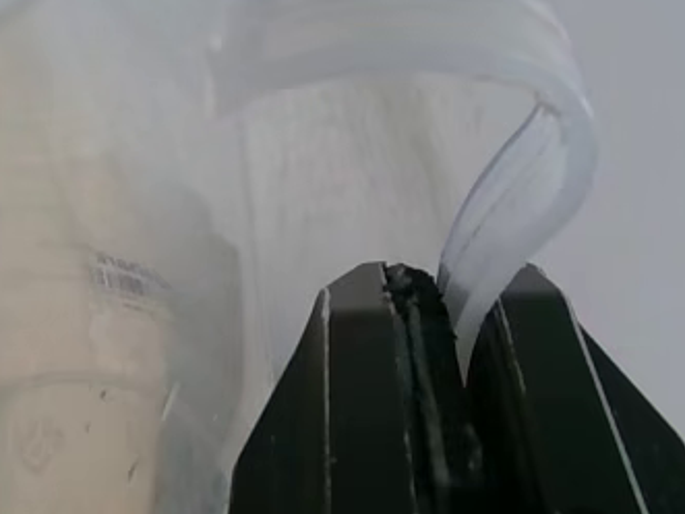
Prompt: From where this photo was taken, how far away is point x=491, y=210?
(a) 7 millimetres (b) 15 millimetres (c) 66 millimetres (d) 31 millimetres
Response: (c)

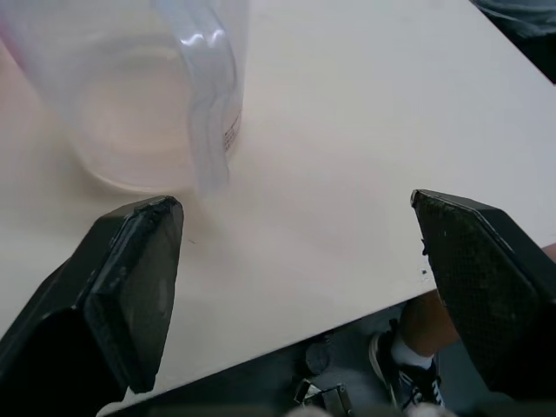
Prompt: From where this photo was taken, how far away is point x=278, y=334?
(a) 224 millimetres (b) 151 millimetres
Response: (b)

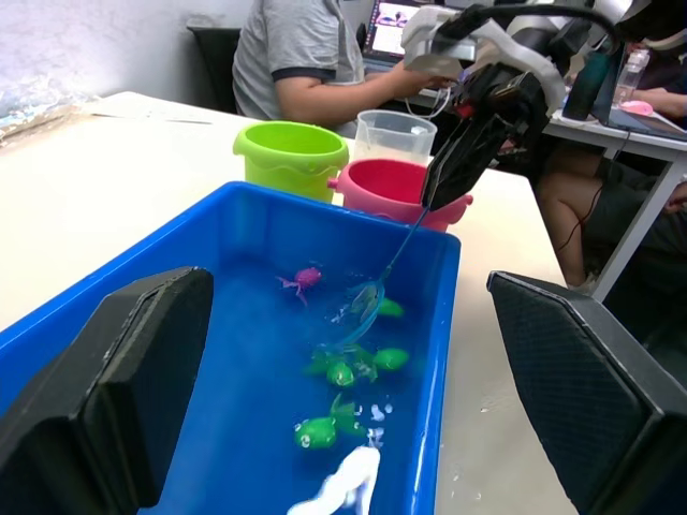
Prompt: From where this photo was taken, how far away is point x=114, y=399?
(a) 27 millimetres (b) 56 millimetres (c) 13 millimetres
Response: (b)

